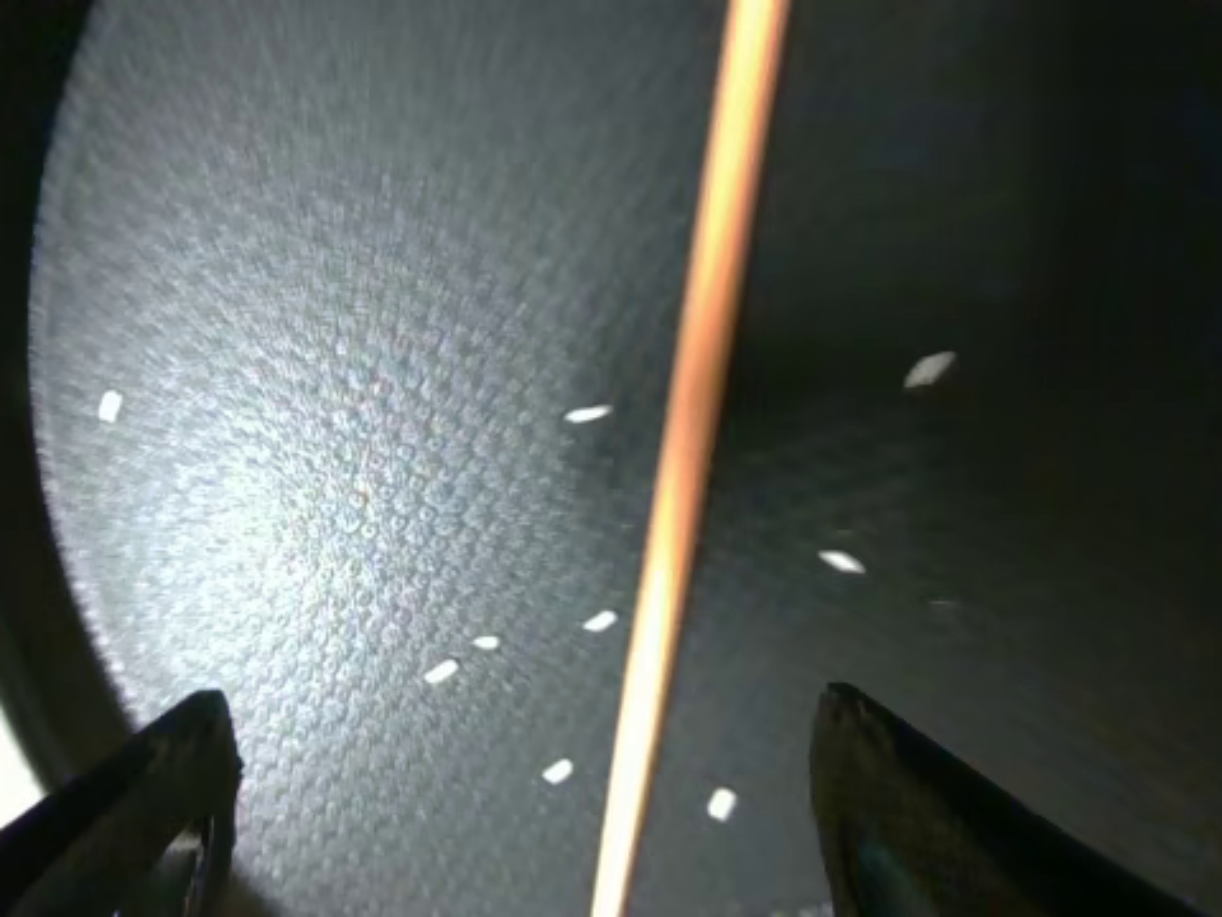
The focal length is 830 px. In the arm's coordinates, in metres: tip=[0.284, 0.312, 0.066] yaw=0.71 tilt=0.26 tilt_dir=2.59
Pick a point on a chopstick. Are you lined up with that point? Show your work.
Chopstick: pixel (726, 192)
Going straight down, the gripper lands at: (554, 561)
Offset right in the image ≈ 0.031 m
Offset up in the image ≈ 0.071 m
Image right, in the arm's axes = (cos(yaw), sin(yaw)) = (cos(0.71), sin(0.71)) = (0.758, 0.652)
Image up, in the arm's axes = (-sin(yaw), cos(yaw)) = (-0.652, 0.758)
Move = offset right × image right + offset up × image up = 0.031 × (0.758, 0.652) + 0.071 × (-0.652, 0.758) = (-0.023, 0.074) m
Goal = tip + move = (0.284, 0.312) + (-0.023, 0.074) = (0.261, 0.386) m
Distance to move = √((-0.023)² + 0.074²) = 0.077 m
Lined up (within 0.02 m)? 0.077 ≥ 0.02, so no
